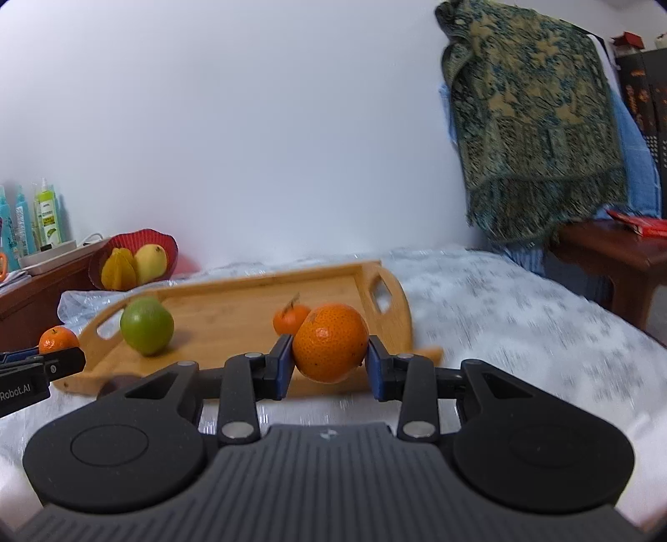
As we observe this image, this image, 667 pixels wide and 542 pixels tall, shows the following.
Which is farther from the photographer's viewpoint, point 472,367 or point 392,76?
point 392,76

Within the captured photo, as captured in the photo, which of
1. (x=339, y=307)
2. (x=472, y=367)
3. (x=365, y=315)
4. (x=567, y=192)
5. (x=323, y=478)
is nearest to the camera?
(x=323, y=478)

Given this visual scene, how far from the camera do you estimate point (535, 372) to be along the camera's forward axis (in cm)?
20.1

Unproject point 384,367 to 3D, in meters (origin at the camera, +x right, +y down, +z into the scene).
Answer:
(0.018, 0.035, 0.102)

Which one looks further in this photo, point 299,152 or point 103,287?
point 299,152

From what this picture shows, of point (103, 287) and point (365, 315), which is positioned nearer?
point (365, 315)

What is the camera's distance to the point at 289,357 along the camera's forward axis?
122 millimetres

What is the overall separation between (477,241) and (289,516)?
839 millimetres

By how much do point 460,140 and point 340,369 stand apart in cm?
70.8

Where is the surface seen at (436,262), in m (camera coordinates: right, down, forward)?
(0.182, -0.007, 0.514)

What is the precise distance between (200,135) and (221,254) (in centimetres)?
30.5

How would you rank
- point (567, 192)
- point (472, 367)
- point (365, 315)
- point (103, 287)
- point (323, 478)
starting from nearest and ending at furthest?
point (323, 478) → point (472, 367) → point (365, 315) → point (103, 287) → point (567, 192)

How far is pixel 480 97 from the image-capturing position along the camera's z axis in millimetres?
609

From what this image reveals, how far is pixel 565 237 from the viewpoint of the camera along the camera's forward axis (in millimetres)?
520

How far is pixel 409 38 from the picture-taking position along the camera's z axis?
0.61 metres

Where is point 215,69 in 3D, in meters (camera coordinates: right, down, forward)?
(-0.285, -0.489, 0.618)

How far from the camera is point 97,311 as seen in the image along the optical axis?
0.43 meters

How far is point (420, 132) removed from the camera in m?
0.69

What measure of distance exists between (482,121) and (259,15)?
620mm

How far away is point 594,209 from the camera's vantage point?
0.56m

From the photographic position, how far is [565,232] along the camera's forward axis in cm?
52.3

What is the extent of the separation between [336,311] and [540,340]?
0.23m

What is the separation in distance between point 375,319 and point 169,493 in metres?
0.27
